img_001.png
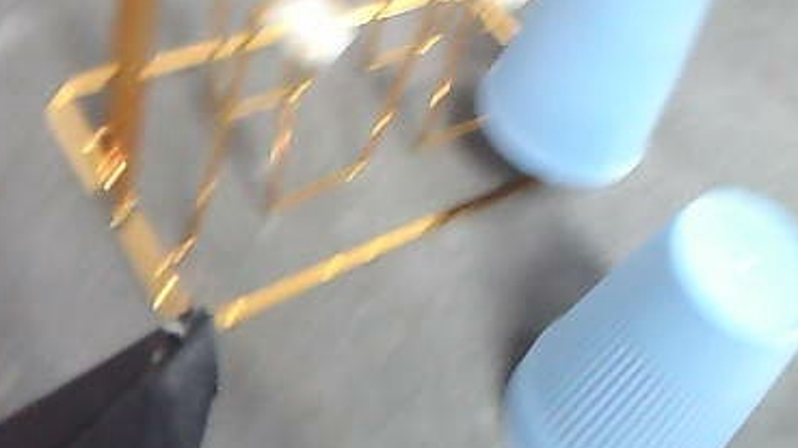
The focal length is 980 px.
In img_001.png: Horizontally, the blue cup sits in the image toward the right.
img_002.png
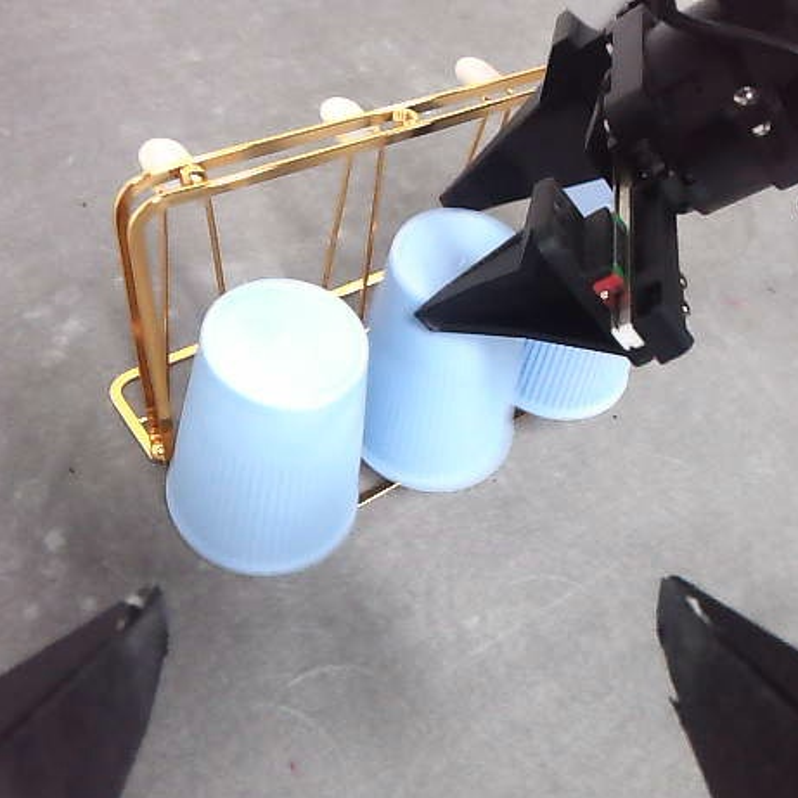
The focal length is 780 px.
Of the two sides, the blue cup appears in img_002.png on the left.
